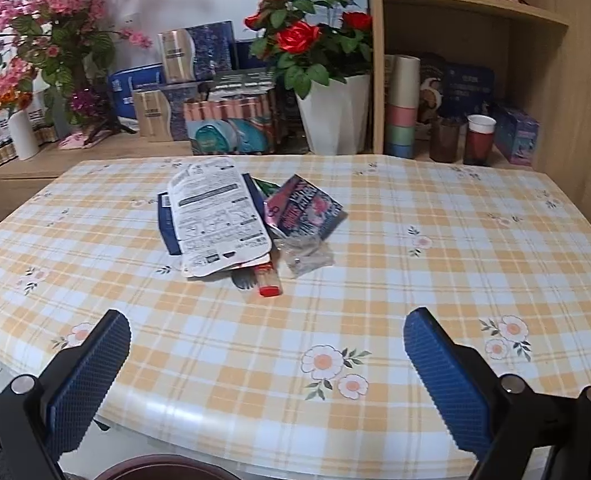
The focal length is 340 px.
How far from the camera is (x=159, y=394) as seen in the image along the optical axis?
0.28 metres

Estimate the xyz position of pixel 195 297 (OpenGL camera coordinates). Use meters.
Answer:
(-0.115, -0.068, -0.381)

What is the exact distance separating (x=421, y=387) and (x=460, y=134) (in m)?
0.65

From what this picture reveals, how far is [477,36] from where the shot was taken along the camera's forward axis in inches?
29.09

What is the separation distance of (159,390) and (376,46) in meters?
0.63

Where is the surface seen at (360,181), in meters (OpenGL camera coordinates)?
(0.118, 0.104, -0.601)

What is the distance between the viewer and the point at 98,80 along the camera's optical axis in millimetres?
944

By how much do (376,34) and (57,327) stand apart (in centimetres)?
68.9

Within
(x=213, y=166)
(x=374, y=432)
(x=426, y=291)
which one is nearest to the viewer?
(x=374, y=432)

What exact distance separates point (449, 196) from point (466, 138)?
23.6cm

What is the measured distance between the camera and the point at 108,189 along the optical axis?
63.6 cm

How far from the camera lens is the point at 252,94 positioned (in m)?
0.79

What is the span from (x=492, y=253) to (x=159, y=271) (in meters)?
0.45

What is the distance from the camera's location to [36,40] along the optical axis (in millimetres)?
755

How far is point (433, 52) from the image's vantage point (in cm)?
80.3

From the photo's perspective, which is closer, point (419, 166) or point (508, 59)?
point (419, 166)

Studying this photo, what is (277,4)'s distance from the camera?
0.55m

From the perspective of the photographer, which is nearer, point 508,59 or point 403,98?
point 403,98

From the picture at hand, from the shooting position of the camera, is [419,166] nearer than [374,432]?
No

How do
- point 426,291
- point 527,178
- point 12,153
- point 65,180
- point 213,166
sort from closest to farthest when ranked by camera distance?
point 426,291 → point 213,166 → point 527,178 → point 65,180 → point 12,153

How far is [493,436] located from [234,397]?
0.845 ft

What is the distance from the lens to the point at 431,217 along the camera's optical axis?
1.626ft

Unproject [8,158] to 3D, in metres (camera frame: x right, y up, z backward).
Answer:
(-1.204, 0.326, -1.035)
